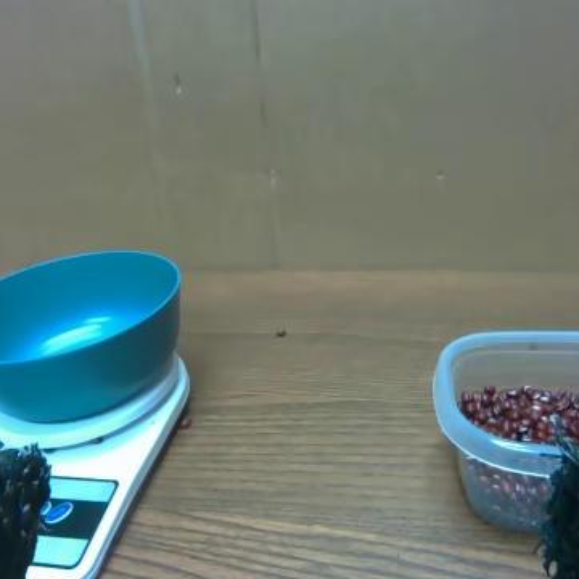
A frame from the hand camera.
Centering the tool tip on the bowl at column 58, row 336 calls for a sideways translation of 21 cm left.
The scale at column 102, row 449 lies to the gripper's left.
The bowl at column 58, row 336 is at a depth of 44 cm.
